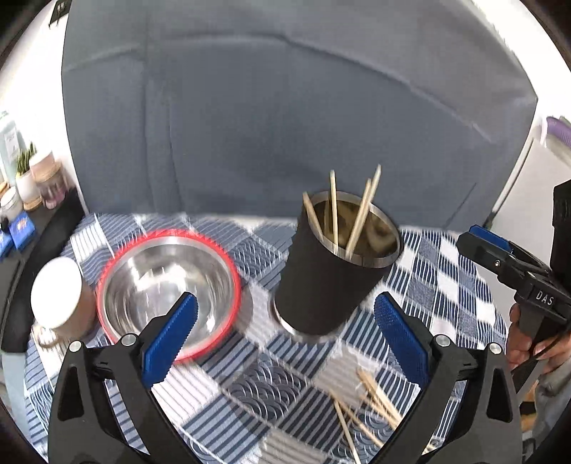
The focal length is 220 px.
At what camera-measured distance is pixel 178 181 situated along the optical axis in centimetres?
33.4

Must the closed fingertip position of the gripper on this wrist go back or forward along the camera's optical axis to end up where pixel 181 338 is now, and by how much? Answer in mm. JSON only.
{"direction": "back", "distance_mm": 46}

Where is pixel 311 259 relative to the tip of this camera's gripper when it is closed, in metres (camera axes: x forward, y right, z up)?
(0.060, 0.024, 0.011)

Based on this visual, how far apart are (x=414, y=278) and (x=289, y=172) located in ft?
1.078

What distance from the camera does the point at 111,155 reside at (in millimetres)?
271

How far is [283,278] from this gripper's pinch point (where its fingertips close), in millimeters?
123

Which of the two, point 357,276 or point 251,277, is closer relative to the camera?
point 357,276

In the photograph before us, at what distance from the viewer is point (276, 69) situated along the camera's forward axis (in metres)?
0.236

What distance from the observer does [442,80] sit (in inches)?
9.64

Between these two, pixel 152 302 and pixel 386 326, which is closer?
pixel 386 326

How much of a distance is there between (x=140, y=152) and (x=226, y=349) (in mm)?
321

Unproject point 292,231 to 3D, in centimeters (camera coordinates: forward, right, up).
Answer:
(42.0, 1.5, 0.3)

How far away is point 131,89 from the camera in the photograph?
20.9cm

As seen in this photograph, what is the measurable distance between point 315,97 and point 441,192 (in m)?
0.396

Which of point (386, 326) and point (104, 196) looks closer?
point (386, 326)

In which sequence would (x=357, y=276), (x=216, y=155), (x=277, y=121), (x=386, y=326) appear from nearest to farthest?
(x=386, y=326)
(x=357, y=276)
(x=277, y=121)
(x=216, y=155)

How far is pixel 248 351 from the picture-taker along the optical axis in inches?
9.47

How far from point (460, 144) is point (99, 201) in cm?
77.6

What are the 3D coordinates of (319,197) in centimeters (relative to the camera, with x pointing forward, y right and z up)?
(22.7, 3.6, 3.7)

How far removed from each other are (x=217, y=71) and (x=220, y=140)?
0.349 ft

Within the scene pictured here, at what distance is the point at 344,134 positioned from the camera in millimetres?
320

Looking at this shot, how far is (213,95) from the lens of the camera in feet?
0.817

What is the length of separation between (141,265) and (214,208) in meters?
0.178

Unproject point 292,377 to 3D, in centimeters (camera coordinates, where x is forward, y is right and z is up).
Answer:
(22.6, 1.0, -17.7)

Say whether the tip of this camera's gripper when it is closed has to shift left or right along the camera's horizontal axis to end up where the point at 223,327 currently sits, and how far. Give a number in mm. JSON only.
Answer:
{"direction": "left", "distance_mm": 62}

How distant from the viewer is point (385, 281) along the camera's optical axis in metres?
0.372

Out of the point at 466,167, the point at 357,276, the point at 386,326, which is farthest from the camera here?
the point at 466,167
